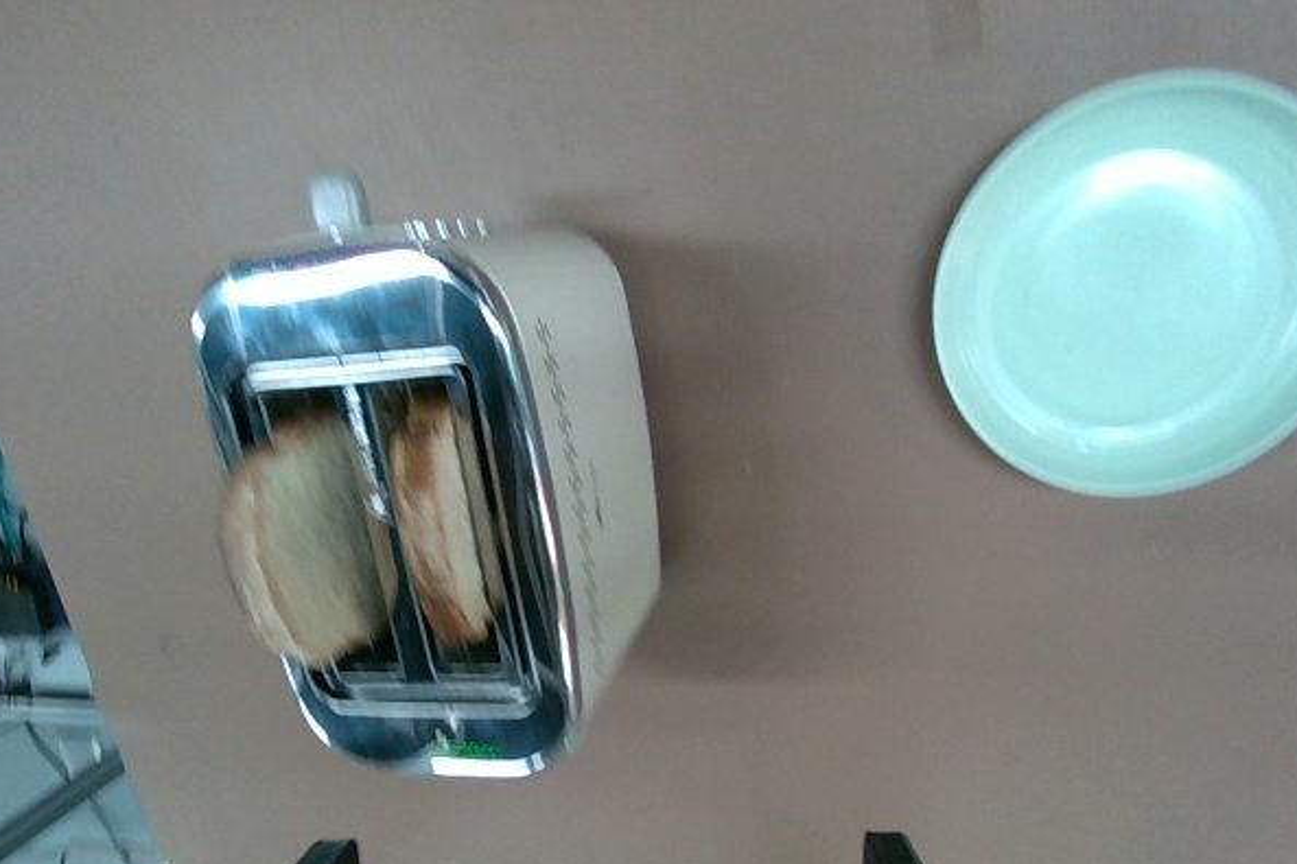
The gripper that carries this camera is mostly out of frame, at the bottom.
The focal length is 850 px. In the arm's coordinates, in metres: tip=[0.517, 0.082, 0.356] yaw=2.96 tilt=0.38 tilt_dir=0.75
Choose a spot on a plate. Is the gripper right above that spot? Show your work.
Plate: pixel (1149, 294)
Where the gripper would land: (796, 406)
Error right in the picture ≈ 0.176 m
Error up in the picture ≈ 0.066 m
Picture right, in the arm's axes = (cos(yaw), sin(yaw)) = (cos(2.96), sin(2.96)) = (-0.984, 0.181)
Picture up, in the arm's axes = (-sin(yaw), cos(yaw)) = (-0.181, -0.984)
Move = error right × picture right + error up × picture up = 0.176 × (-0.984, 0.181) + 0.066 × (-0.181, -0.984) = (-0.185, -0.033) m
Goal = tip + move = (0.517, 0.082) + (-0.185, -0.033) = (0.332, 0.049) m
Distance to move = √((-0.185)² + (-0.033)²) = 0.188 m
Lined up (within 0.02 m)? 0.188 ≥ 0.02, so no
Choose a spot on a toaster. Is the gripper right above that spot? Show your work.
Toaster: pixel (351, 318)
Where the gripper would land: (796, 406)
Error right in the picture ≈ -0.161 m
Error up in the picture ≈ 0.074 m
Picture right, in the arm's axes = (cos(yaw), sin(yaw)) = (cos(2.96), sin(2.96)) = (-0.984, 0.181)
Picture up, in the arm's axes = (-sin(yaw), cos(yaw)) = (-0.181, -0.984)
Move = error right × picture right + error up × picture up = -0.161 × (-0.984, 0.181) + 0.074 × (-0.181, -0.984) = (0.145, -0.102) m
Goal = tip + move = (0.517, 0.082) + (0.145, -0.102) = (0.662, -0.020) m
Distance to move = √(0.145² + (-0.102)²) = 0.177 m
Lined up (within 0.02 m)? 0.177 ≥ 0.02, so no
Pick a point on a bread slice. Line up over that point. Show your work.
Bread slice: pixel (311, 569)
Where the gripper would land: (796, 406)
Error right in the picture ≈ -0.184 m
Error up in the picture ≈ -0.028 m
Picture right, in the arm's axes = (cos(yaw), sin(yaw)) = (cos(2.96), sin(2.96)) = (-0.984, 0.181)
Picture up, in the arm's axes = (-sin(yaw), cos(yaw)) = (-0.181, -0.984)
Move = error right × picture right + error up × picture up = -0.184 × (-0.984, 0.181) + (-0.028) × (-0.181, -0.984) = (0.186, -0.006) m
Goal = tip + move = (0.517, 0.082) + (0.186, -0.006) = (0.703, 0.076) m
Distance to move = √(0.186² + (-0.006)²) = 0.186 m
Lined up to begin with (within 0.02 m)? 0.186 ≥ 0.02, so no
